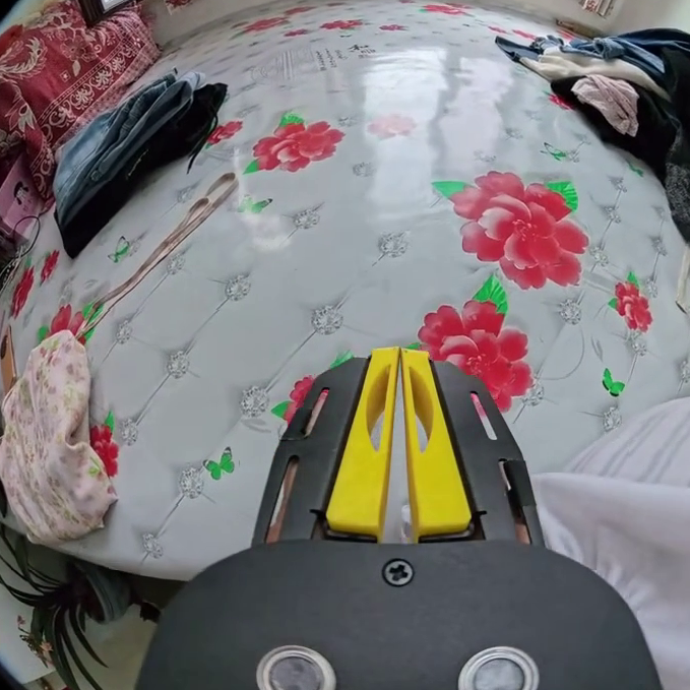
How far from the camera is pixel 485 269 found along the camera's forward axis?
16.41 inches

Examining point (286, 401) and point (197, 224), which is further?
point (197, 224)

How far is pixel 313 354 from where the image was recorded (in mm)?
421

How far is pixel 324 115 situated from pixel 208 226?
1.295ft

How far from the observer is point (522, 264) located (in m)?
0.410

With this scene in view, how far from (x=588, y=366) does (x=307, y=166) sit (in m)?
0.653

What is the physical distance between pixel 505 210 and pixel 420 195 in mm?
165

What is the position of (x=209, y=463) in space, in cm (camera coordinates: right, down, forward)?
(-21.2, 17.5, 39.6)

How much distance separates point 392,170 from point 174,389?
56.0cm

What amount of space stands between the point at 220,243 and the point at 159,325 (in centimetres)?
18.5

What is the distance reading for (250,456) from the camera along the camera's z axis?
0.392 metres

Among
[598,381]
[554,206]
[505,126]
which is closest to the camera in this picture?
[598,381]

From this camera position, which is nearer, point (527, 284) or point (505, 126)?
point (527, 284)

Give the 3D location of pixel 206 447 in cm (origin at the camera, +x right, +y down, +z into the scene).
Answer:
(-21.8, 15.2, 40.4)

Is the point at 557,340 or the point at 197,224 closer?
the point at 557,340

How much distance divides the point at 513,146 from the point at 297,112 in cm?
54.8

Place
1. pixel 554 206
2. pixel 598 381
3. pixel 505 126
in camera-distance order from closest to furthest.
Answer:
pixel 598 381 → pixel 554 206 → pixel 505 126

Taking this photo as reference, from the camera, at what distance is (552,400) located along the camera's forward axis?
345 millimetres

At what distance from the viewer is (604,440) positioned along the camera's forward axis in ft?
1.008

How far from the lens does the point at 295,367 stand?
0.420 metres

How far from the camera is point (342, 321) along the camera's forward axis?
0.427 metres

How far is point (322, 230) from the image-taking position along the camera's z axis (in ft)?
1.568

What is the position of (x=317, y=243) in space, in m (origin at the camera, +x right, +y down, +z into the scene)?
(-0.050, -0.171, 0.471)
